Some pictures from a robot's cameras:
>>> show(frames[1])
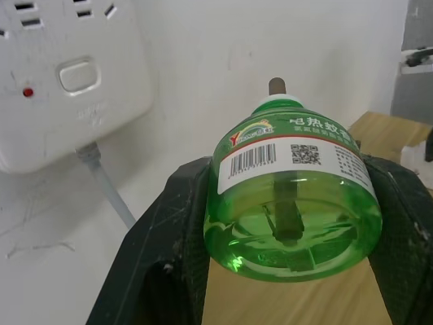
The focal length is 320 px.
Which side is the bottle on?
Right.
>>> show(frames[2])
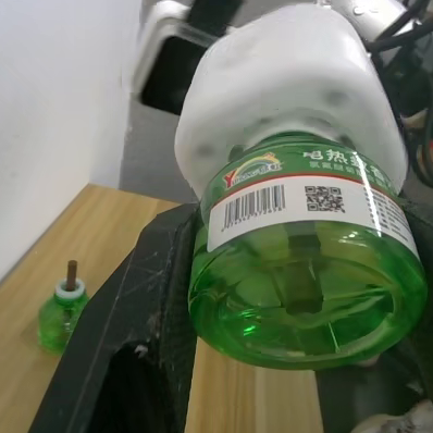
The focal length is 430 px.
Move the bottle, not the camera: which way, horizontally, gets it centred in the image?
Left.
